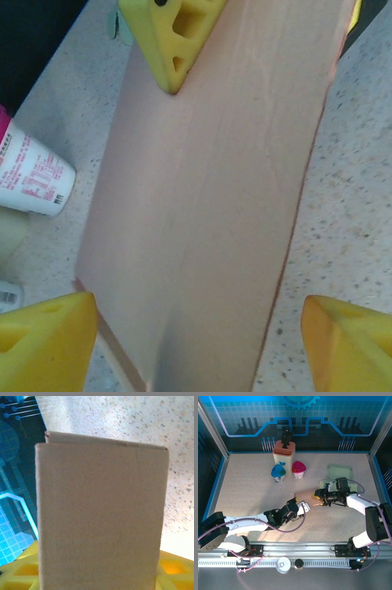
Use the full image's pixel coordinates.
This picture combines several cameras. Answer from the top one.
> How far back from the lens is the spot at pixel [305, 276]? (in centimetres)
approximately 19.5 centimetres
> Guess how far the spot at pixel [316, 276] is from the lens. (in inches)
approximately 7.5 inches
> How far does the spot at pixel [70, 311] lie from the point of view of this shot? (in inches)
approximately 3.0 inches
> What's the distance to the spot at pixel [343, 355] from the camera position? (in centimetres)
approximately 6.8 centimetres
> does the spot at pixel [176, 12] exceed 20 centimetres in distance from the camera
no
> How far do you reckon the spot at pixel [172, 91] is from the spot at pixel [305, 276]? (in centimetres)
approximately 13.8 centimetres
